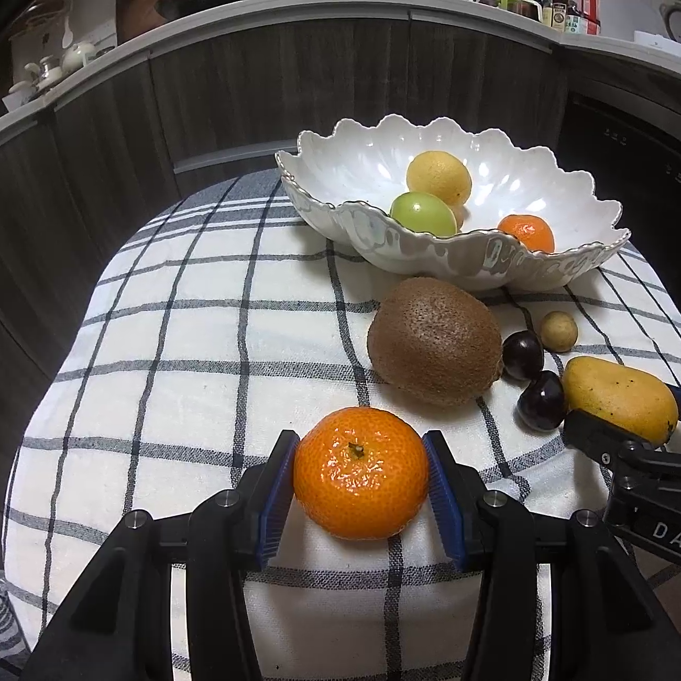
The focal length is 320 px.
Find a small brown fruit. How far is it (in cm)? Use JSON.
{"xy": [432, 339], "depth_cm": 12.6}
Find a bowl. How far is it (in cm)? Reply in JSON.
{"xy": [342, 180], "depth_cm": 27.2}
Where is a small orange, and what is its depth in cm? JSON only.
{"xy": [362, 464], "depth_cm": 9.1}
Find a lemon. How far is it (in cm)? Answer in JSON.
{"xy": [438, 173], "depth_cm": 22.2}
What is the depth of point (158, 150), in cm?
57.2
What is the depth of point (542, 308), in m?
0.201
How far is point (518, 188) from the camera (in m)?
0.280
